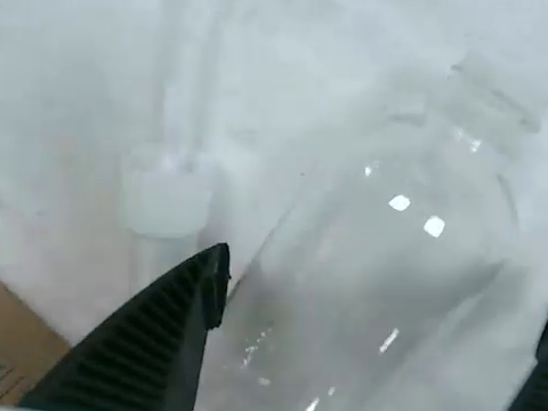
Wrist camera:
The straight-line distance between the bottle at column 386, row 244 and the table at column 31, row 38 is 14.1 centimeters.
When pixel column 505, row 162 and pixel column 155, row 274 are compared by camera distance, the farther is pixel column 155, row 274.
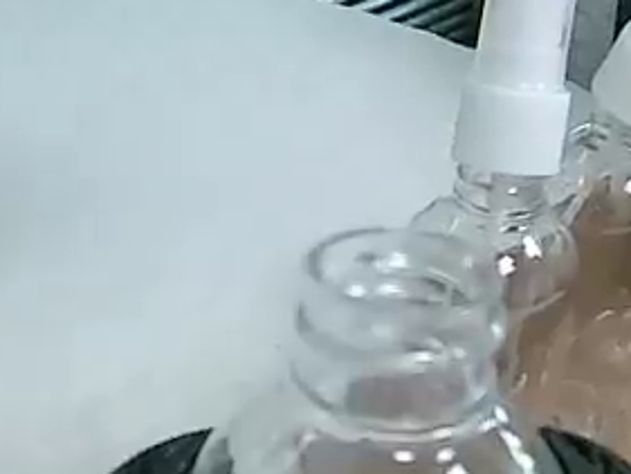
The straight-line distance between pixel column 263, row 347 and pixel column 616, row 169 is 14.1 centimeters.
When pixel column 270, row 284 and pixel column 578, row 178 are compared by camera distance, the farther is pixel column 270, row 284.
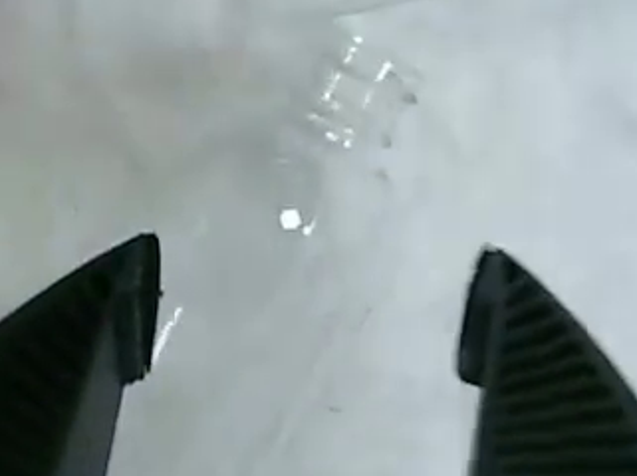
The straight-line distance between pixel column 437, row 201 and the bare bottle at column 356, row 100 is 2.4 centimeters.
